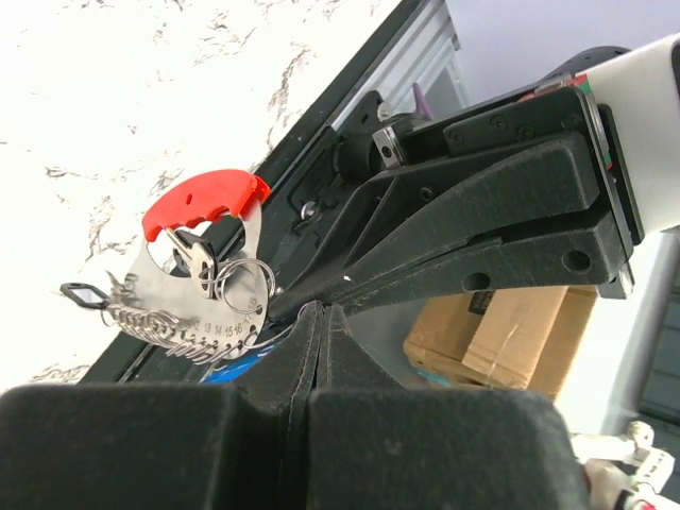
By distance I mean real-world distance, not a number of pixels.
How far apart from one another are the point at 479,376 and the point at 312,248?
0.286 meters

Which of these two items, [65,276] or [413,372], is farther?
[413,372]

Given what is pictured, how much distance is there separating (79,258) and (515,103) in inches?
13.43

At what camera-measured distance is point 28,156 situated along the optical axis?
302 millimetres

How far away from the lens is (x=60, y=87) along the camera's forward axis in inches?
12.15

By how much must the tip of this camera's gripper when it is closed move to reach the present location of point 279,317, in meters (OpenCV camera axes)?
(-0.018, 0.003, 0.011)

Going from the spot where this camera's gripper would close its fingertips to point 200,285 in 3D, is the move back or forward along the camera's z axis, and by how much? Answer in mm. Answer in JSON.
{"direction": "forward", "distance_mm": 47}

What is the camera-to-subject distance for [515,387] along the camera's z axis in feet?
1.732

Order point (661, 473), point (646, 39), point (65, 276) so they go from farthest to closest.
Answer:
point (661, 473) → point (646, 39) → point (65, 276)

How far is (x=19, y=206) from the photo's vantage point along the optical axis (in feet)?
0.992

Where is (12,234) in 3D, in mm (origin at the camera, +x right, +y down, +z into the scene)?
(-243, -19, 302)

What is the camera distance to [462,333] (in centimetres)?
61.4

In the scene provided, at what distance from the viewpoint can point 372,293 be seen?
6.07 inches

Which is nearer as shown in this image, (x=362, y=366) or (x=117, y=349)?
(x=362, y=366)

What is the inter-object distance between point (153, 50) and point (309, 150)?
19.0 centimetres

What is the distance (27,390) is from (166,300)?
0.189 metres

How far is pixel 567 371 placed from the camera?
0.679 meters

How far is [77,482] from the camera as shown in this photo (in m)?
0.029

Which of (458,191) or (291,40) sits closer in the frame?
(458,191)

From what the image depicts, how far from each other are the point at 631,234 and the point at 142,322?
0.216 m

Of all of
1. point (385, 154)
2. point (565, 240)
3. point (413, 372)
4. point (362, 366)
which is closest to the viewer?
point (362, 366)

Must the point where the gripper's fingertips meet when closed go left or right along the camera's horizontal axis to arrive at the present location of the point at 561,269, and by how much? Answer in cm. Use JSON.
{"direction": "right", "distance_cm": 7.7}

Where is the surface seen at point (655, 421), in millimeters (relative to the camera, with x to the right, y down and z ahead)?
(1364, 705, 1799)

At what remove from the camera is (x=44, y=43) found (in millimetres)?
298

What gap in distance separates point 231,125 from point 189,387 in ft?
1.365

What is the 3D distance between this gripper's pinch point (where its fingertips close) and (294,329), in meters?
0.035

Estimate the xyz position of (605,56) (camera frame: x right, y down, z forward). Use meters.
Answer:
(0.128, -0.099, 0.201)
